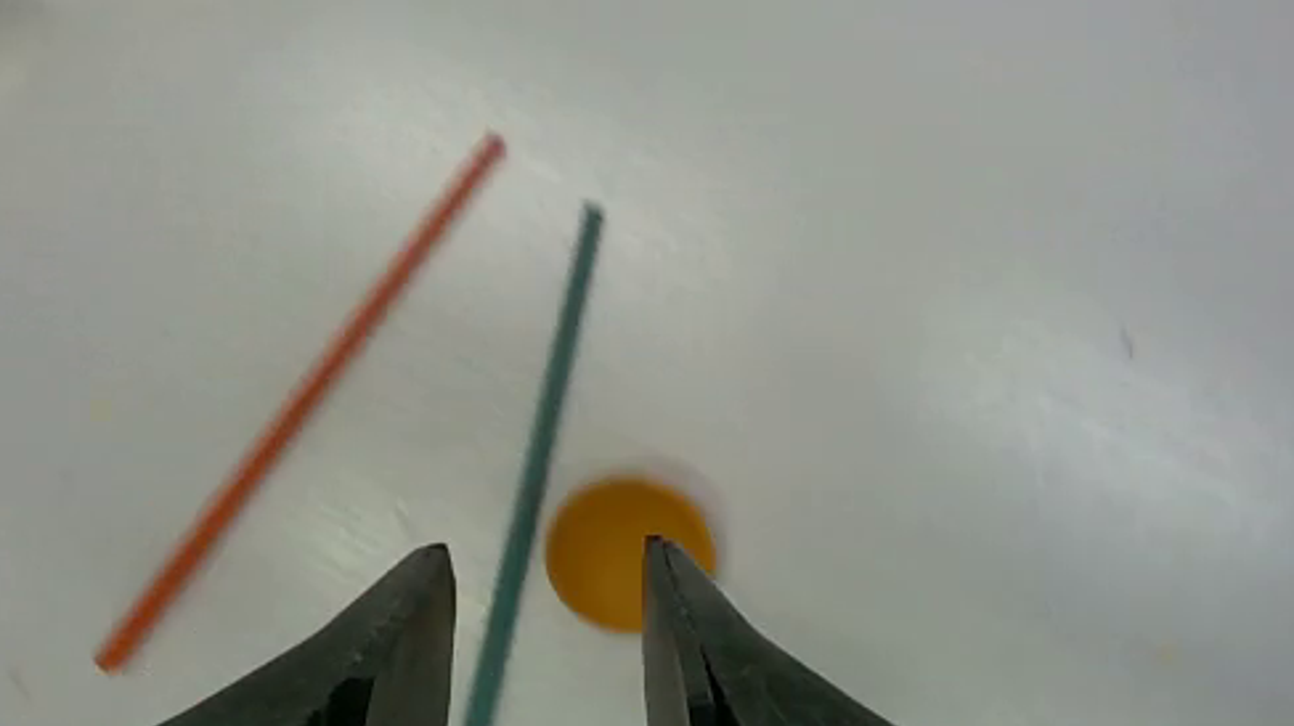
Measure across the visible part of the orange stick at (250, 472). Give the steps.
Actual size ≈ 19.5 cm
Edge pixels: (103, 669), (499, 142)
Apparent size = √((499 - 103)² + (669 - 142)²) = 659 px
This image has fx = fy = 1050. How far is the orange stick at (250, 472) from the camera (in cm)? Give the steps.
Distance = focal length × actual size / apparent size = 1050 × 19.5 / 659 = 31.1 cm
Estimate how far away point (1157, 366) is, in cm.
25.2
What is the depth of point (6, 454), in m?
0.319
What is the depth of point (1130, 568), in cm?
25.4
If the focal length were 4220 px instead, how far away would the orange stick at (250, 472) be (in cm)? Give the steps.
Distance = focal length × actual size / apparent size = 4220 × 19.5 / 659 = 124.9 cm
